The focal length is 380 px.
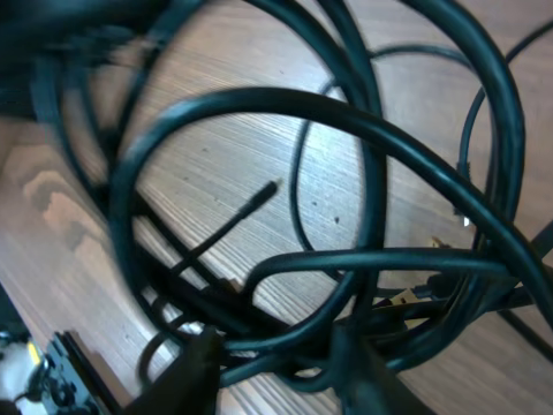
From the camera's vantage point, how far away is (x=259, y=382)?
343 mm

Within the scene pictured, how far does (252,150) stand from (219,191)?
5.9 cm

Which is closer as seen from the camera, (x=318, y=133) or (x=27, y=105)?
(x=27, y=105)

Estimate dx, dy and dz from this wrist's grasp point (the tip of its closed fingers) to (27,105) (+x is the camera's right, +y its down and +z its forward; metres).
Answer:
(-0.078, -0.066, 0.021)

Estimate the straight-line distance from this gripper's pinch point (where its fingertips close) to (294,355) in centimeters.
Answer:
3.5

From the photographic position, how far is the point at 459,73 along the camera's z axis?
0.306 m

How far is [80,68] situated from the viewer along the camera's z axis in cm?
10.2

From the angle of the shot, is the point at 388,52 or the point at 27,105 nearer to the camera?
the point at 27,105

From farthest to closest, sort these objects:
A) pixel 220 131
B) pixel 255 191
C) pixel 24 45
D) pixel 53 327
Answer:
pixel 53 327, pixel 220 131, pixel 255 191, pixel 24 45

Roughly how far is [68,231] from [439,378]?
1.717 feet

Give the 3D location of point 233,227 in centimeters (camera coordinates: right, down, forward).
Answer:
(-4.5, 2.1, 39.6)

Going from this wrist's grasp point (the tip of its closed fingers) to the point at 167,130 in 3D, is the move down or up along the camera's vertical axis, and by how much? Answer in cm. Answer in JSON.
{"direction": "up", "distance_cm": 5.5}

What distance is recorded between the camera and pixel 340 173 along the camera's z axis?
344 mm

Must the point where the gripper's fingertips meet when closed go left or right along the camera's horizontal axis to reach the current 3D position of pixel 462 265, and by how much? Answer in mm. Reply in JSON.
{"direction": "right", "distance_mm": 47}

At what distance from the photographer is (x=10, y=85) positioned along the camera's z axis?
0.337 ft

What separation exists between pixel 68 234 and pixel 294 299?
0.390 m

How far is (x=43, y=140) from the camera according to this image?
2.163 feet

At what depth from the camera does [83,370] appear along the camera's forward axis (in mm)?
455

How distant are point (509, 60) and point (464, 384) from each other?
24.7 centimetres

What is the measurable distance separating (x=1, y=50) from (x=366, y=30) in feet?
1.122

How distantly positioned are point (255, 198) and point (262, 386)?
180mm

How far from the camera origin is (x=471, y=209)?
0.089 m

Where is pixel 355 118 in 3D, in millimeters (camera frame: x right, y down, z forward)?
(19, -21, 90)

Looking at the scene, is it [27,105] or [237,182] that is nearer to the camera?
[27,105]

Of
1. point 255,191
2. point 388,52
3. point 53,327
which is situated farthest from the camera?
point 53,327

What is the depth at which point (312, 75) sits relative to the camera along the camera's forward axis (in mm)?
384

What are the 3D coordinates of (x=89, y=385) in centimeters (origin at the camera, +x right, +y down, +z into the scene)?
(-21.7, 20.6, 43.3)
